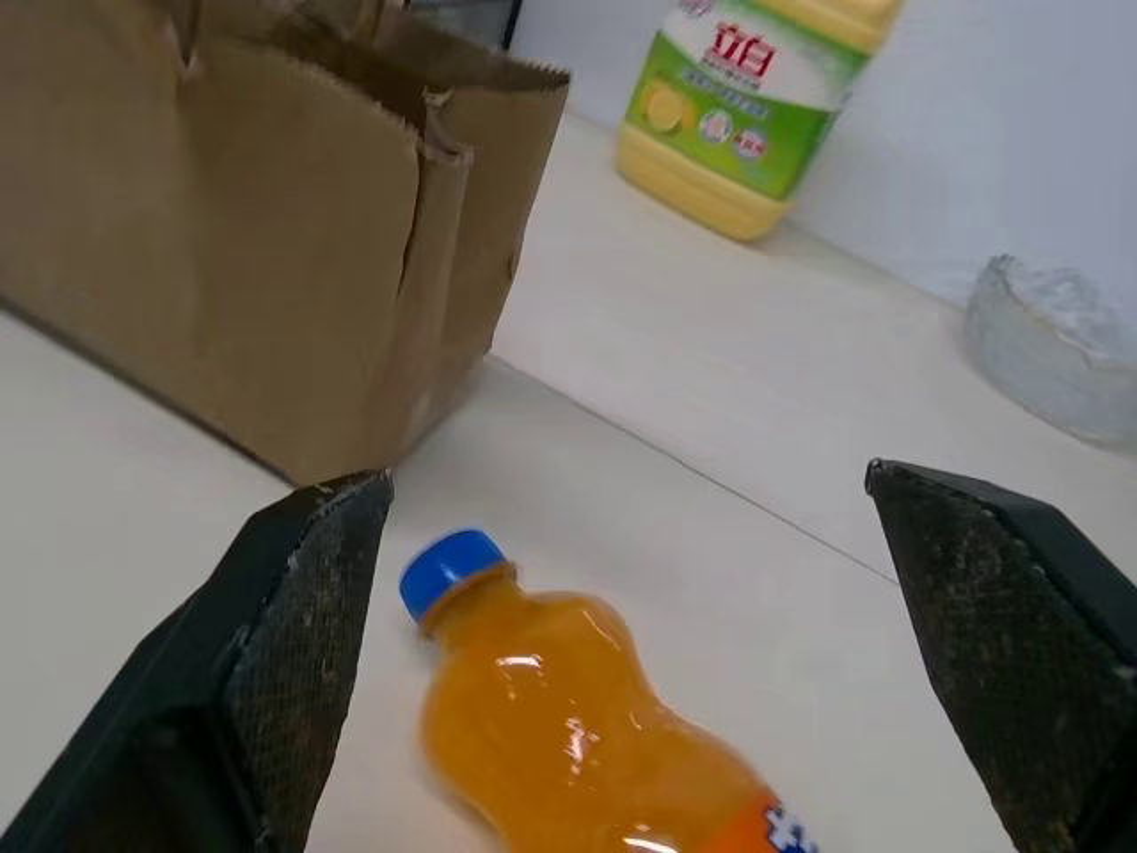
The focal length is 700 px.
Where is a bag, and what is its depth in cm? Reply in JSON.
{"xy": [267, 230], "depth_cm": 17.1}
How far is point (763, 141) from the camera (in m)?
0.482
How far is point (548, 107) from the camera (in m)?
0.190
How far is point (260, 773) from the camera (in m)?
0.061
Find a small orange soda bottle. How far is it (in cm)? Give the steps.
Position in the image: (569, 727)
Edges: (484, 820), (646, 678)
Size in pixels = sqrt((646 - 484)^2 + (820 - 678)^2) = 215 px
Real size: about 4.8 cm
Depth = focal length * real size / size in pixels = 700 * 4.8 / 215 = 15.6 cm
